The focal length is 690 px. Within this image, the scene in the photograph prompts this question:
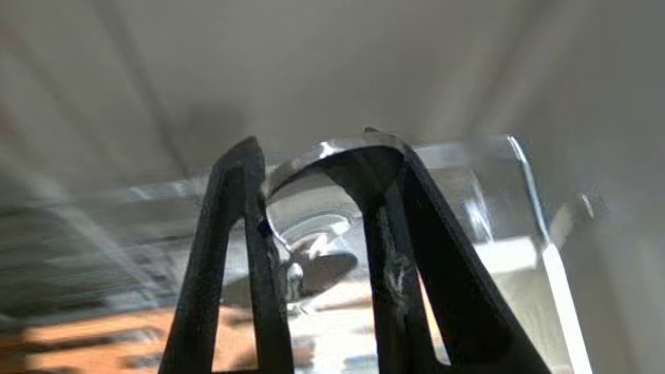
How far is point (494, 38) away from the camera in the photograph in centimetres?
56.2

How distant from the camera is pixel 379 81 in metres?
0.60

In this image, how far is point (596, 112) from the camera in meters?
0.48

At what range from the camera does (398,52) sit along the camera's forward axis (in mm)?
564

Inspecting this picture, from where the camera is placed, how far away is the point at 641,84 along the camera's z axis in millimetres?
428
